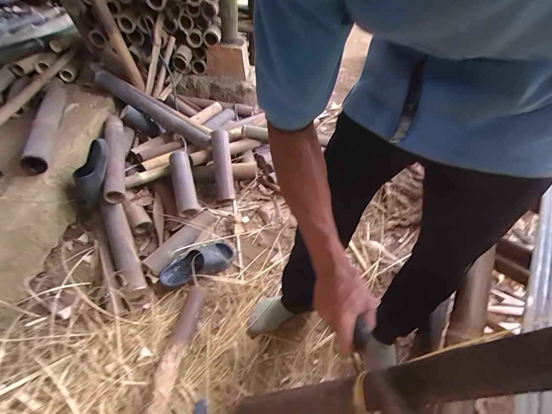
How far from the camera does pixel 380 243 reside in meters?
1.128

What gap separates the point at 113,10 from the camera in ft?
4.535

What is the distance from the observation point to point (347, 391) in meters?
0.443

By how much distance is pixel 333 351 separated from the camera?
2.802 feet

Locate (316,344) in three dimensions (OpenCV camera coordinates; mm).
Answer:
(124, 425, 864)

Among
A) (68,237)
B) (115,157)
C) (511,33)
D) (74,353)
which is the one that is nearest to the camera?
(511,33)

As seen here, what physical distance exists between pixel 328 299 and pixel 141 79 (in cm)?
155.0

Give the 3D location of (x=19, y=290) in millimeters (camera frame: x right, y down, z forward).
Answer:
(-756, 245, 820)

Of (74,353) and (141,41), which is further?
(141,41)

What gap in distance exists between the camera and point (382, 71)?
1.516 feet

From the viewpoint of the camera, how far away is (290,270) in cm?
81.8

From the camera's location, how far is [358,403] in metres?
0.407

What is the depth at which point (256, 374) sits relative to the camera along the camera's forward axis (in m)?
0.785

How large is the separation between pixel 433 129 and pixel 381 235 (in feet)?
2.499

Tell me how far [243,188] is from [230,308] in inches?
22.68

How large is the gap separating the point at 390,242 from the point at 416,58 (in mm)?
859

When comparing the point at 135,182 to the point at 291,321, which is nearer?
the point at 291,321

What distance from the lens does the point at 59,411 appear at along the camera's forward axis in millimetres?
657

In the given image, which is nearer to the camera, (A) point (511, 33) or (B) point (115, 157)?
(A) point (511, 33)

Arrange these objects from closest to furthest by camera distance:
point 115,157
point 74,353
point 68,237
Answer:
point 74,353 → point 68,237 → point 115,157

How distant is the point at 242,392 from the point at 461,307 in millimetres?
586

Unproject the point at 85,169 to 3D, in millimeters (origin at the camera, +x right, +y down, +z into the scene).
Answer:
(-718, -142, 1052)

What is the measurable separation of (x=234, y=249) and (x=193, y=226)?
18.8cm
